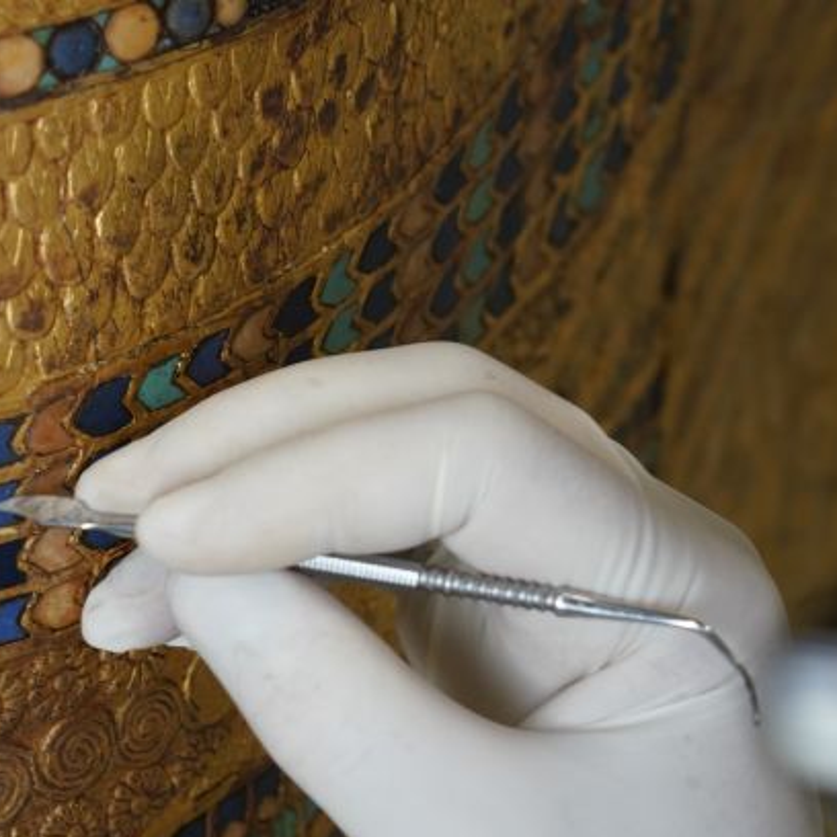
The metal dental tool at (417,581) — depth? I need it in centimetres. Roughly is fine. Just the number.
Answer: 69
